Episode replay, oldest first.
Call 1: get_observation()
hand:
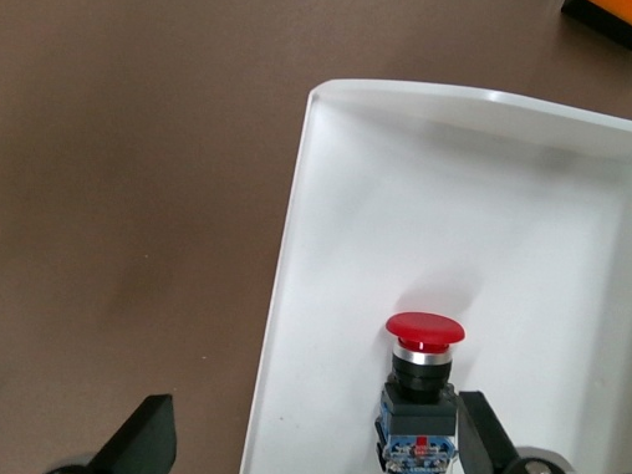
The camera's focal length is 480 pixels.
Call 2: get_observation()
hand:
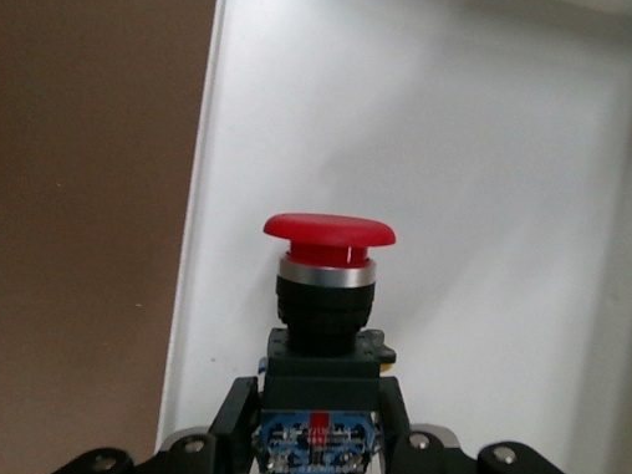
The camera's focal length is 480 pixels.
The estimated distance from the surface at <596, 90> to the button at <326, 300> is 0.156m.
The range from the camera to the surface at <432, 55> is 0.189m.
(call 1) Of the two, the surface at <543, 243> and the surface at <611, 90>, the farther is the surface at <611, 90>.
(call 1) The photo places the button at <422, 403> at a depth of 0.228m.
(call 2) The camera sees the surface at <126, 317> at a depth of 0.344m.
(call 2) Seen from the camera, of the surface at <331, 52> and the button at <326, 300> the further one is the surface at <331, 52>.
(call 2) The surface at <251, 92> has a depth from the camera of 0.184m.
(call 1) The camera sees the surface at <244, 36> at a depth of 0.383m.
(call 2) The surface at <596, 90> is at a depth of 0.197m.
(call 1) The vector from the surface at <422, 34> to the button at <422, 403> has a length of 0.296m.
